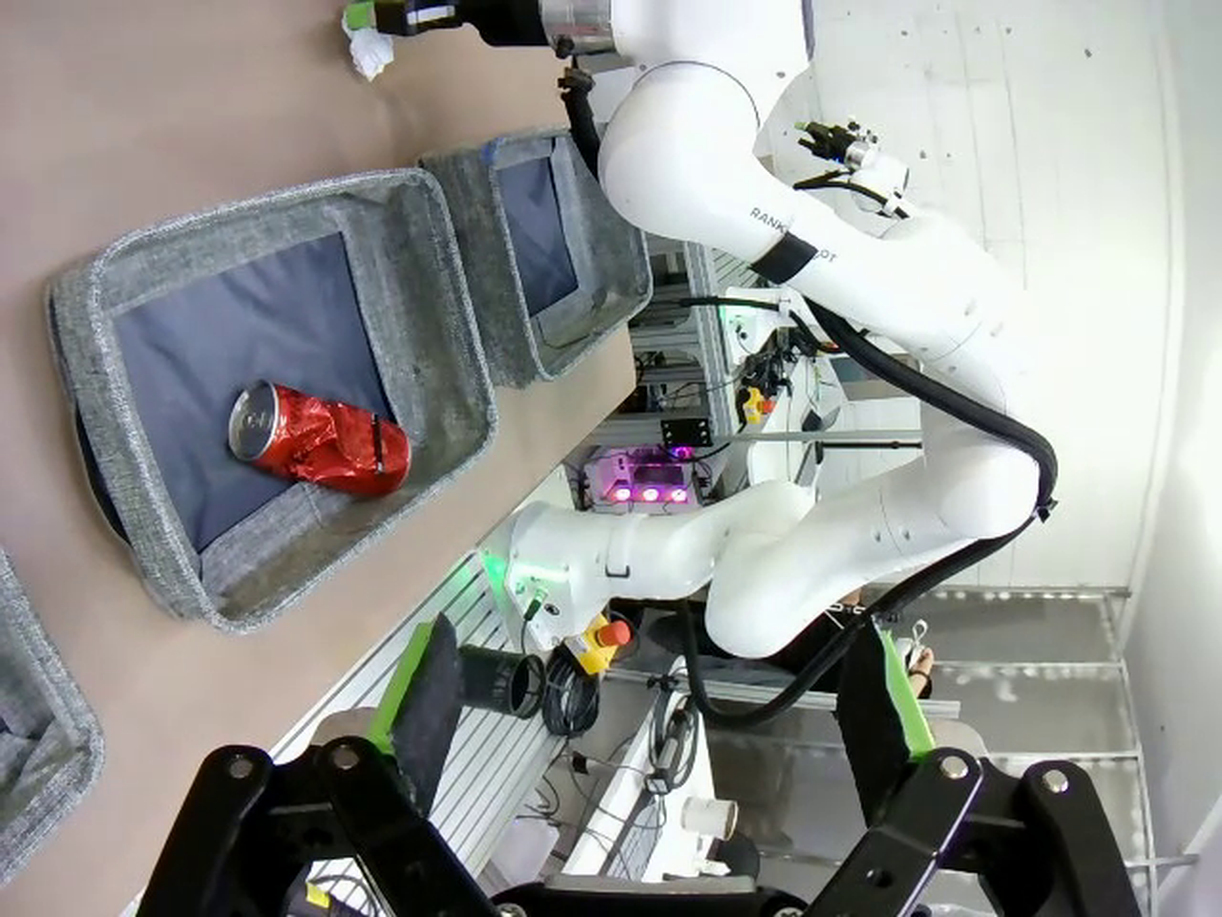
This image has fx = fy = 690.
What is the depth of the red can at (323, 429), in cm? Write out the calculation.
Actual size ≈ 5.8 cm
Edge pixels: (309, 480), (331, 402)
Apparent size = sqrt((331 - 309)^2 + (480 - 402)^2) = 81 px
Depth = focal length * actual size / apparent size = 690 * 5.8 / 81 = 49.4 cm
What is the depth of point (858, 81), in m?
2.252
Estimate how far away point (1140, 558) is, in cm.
262.9
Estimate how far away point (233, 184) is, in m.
0.456
